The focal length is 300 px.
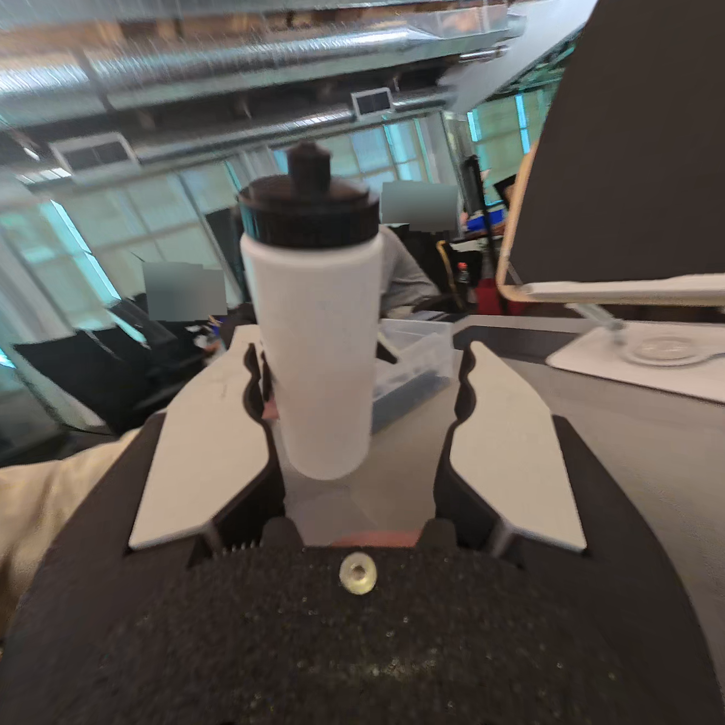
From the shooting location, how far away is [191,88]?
275.9cm

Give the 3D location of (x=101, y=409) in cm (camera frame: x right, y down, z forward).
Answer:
(-87.9, 15.9, 102.6)

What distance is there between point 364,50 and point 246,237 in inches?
176.08

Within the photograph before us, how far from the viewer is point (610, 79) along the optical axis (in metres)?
0.36

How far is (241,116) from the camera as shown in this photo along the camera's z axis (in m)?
4.21

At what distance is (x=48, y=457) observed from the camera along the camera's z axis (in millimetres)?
3370

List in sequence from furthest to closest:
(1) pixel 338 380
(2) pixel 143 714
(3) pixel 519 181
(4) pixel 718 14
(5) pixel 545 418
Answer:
(3) pixel 519 181 → (4) pixel 718 14 → (1) pixel 338 380 → (5) pixel 545 418 → (2) pixel 143 714

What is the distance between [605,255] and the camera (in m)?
0.33

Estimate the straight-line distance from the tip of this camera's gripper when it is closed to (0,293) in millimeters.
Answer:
5607

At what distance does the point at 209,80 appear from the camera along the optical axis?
276.1 centimetres

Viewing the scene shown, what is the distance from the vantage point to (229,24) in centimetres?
300.8

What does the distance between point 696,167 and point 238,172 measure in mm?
5686

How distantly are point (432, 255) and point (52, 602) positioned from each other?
159.5 centimetres

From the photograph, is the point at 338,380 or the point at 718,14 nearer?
the point at 338,380

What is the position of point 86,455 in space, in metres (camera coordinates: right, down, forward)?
(-0.325, 0.110, 0.357)

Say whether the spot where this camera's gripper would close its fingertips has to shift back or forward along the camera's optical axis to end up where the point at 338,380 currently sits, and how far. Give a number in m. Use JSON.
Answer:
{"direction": "forward", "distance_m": 0.031}

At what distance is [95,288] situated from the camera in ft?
14.03

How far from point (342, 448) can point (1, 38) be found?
14.516 feet

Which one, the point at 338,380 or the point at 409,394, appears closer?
the point at 338,380

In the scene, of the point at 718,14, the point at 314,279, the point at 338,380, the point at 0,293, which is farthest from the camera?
the point at 0,293

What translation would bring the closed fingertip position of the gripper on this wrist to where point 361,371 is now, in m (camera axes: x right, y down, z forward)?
(0.000, 0.015, 0.038)

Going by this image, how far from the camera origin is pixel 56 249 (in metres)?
4.03

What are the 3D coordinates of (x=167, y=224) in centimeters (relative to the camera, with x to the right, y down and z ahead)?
(-289.7, -204.0, 450.9)

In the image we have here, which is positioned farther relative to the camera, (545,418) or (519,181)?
(519,181)

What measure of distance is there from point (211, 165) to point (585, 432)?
582.0cm

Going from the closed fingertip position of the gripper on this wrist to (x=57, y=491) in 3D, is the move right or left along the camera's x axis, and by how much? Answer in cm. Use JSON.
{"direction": "left", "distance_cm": 33.9}

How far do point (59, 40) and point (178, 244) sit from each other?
229.4 cm
